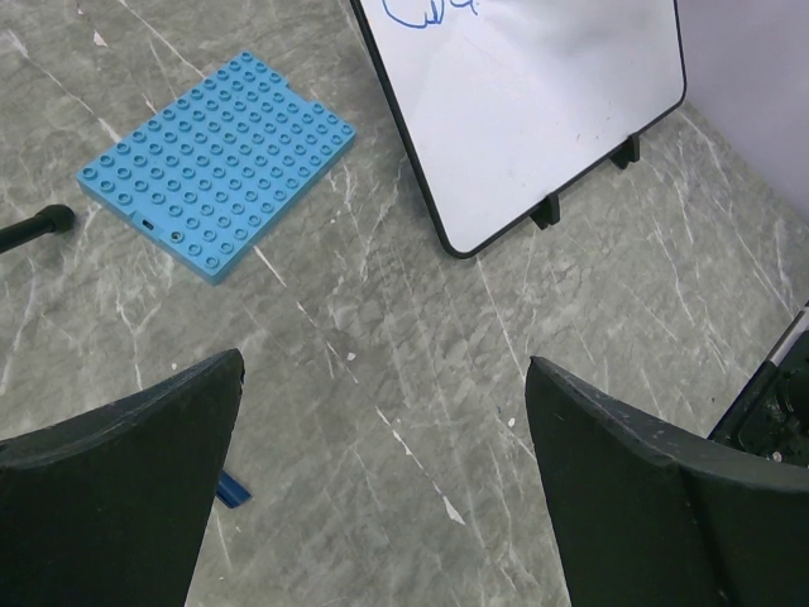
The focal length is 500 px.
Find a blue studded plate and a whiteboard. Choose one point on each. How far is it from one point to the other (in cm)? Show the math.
Blue studded plate: pixel (211, 171), depth ≈ 39.0 cm
Whiteboard: pixel (512, 94), depth ≈ 42.7 cm
Difference in the image plane ≈ 25.8 cm
Depth difference = 42.7 − 39.0 = 3.7 cm
Total distance = √(difference in the image plane² + depth difference²) = √(25.8² + 3.7²) = 26.1 cm
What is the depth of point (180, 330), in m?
0.359
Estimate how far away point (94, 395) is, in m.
0.328
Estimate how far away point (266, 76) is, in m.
0.443
